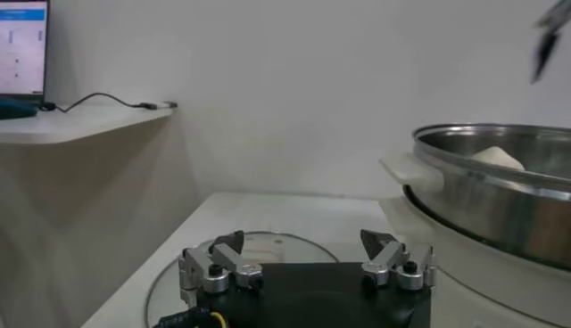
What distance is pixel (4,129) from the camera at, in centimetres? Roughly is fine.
About 42 cm.
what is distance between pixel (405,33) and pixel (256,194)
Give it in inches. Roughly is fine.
It's about 19 in.
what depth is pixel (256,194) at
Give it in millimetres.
Close to 732 mm.
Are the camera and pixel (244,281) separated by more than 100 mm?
Yes.
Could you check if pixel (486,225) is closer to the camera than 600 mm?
Yes.
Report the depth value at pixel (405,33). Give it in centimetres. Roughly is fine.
Looks like 60 cm.
